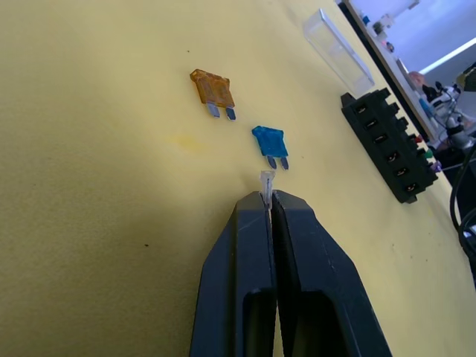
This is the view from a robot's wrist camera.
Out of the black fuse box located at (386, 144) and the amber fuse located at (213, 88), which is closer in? The amber fuse
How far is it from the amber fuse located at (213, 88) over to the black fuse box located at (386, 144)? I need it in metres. Approx. 0.206m
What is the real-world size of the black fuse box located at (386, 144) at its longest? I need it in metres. Approx. 0.104m
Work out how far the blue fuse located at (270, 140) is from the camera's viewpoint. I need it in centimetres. Approx. 14.5cm
